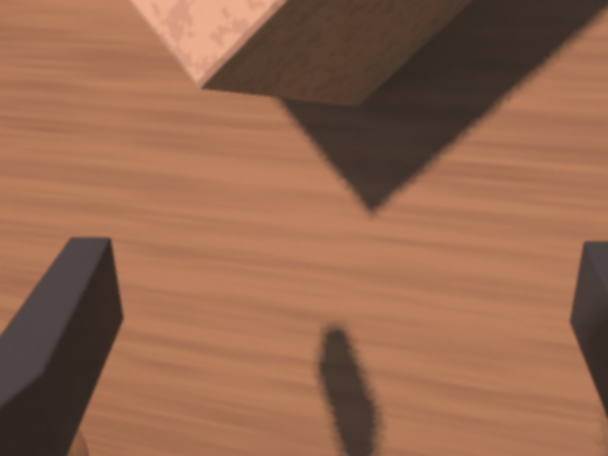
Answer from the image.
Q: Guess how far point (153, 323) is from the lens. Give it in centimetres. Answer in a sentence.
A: It's 23.3 cm away.
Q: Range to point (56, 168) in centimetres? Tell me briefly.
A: Around 23.9 cm.
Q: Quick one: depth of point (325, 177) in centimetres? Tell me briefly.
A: Close to 20.8 cm.
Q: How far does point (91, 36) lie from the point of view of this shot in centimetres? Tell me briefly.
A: 23.0 cm or so.
